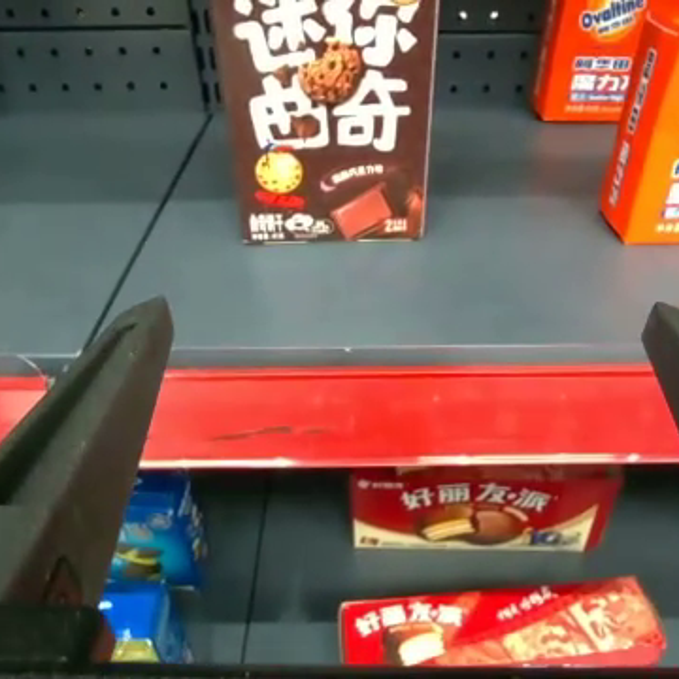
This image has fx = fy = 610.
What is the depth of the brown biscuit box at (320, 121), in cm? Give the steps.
Actual size ≈ 9.3 cm
Edges: (231, 121), (429, 121)
Size in pixels = 429 - 231 = 198 px
Depth = focal length * actual size / size in pixels = 610 * 9.3 / 198 = 28.7 cm
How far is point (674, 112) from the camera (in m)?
0.275
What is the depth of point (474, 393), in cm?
24.8
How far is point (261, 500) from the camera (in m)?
0.698
